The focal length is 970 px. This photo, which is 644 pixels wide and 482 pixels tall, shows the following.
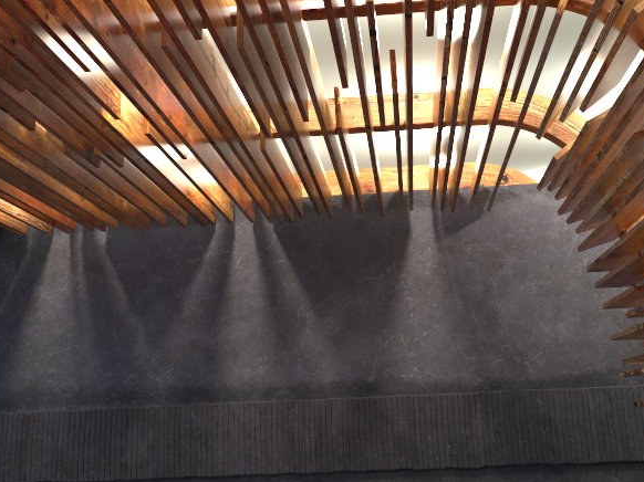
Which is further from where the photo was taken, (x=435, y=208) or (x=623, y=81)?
(x=435, y=208)

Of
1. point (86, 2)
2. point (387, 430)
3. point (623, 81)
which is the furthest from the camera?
point (387, 430)

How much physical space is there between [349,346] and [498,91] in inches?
111

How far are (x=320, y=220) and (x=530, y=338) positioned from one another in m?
1.60

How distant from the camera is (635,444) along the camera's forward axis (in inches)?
253

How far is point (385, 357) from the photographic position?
667 centimetres

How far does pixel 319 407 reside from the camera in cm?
663

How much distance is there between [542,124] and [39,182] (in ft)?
9.14

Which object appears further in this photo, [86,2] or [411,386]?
[411,386]

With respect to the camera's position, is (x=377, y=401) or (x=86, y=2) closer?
(x=86, y=2)

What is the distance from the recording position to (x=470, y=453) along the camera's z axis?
6500 millimetres

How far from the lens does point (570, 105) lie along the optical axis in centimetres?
409

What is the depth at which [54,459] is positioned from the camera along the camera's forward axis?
673 centimetres

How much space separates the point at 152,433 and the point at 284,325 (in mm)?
1111

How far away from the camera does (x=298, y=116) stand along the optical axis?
4710mm

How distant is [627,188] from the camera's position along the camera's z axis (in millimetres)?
4234

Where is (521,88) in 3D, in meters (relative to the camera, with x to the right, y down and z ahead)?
(1.29, -0.97, 6.19)

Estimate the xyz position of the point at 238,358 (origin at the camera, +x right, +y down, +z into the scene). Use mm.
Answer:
(-562, 774, 6753)

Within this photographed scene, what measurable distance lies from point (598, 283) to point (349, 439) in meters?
2.15

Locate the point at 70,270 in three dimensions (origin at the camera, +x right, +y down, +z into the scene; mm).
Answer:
(-1774, 200, 6959)

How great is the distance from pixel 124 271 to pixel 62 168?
1861mm

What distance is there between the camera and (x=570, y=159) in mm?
4717

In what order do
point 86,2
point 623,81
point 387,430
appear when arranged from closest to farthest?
point 86,2 → point 623,81 → point 387,430
